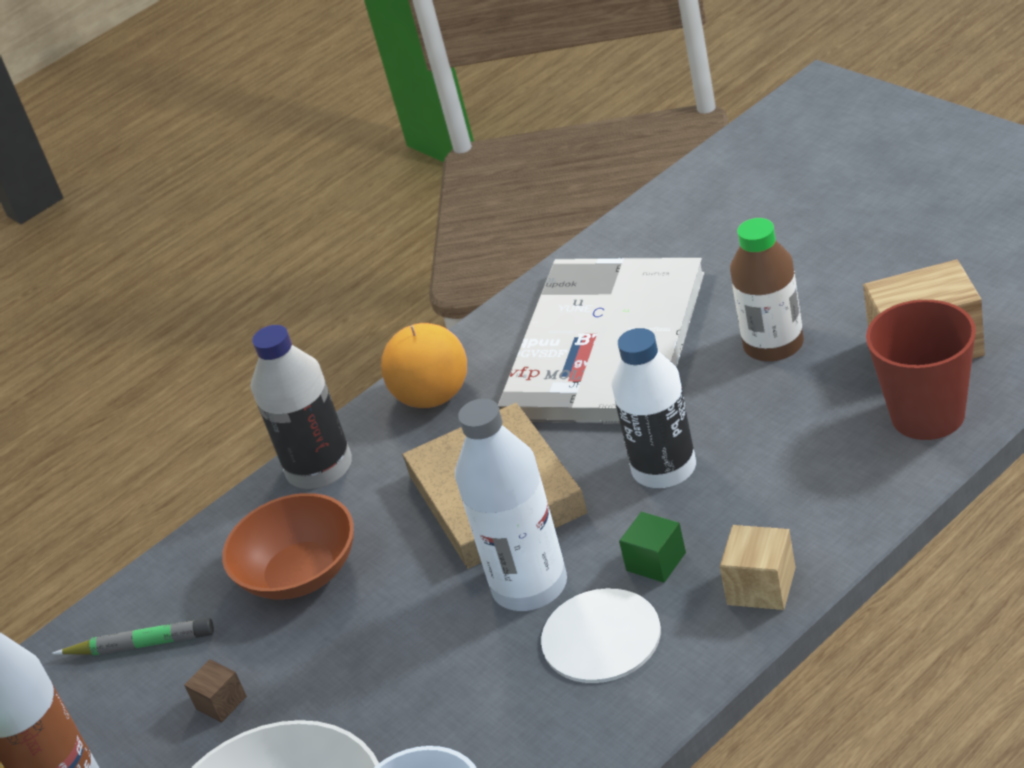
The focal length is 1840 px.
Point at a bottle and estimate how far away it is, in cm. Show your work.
Location: (507, 511)
Opposite edges: (467, 515), (543, 493)
Apparent size = √((543 − 467)² + (515 − 493)²) = 79 px
Physical size ≈ 5.9 cm
Distance from the camera = focal length × physical size / apparent size = 1840 × 5.9 / 79 = 137.4 cm
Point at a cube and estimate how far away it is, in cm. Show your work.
Location: (215, 690)
Opposite edges: (197, 672), (234, 709)
Apparent size = √((234 − 197)² + (709 − 672)²) = 52 px
Physical size ≈ 4.0 cm
Distance from the camera = focal length × physical size / apparent size = 1840 × 4.0 / 52 = 141.5 cm
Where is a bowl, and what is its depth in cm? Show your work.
Location: (289, 546)
Opposite edges: (230, 576), (350, 516)
Apparent size = √((350 − 230)² + (576 − 516)²) = 134 px
Physical size ≈ 10.8 cm
Distance from the camera = focal length × physical size / apparent size = 1840 × 10.8 / 134 = 148.3 cm
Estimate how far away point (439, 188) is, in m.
3.631
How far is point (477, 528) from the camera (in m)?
1.373
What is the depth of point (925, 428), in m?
1.456
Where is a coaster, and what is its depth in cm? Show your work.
Location: (600, 635)
Opposite edges: (543, 650), (658, 621)
Apparent size = √((658 − 543)² + (650 − 621)²) = 119 px
Physical size ≈ 8.8 cm
Distance from the camera = focal length × physical size / apparent size = 1840 × 8.8 / 119 = 136.1 cm
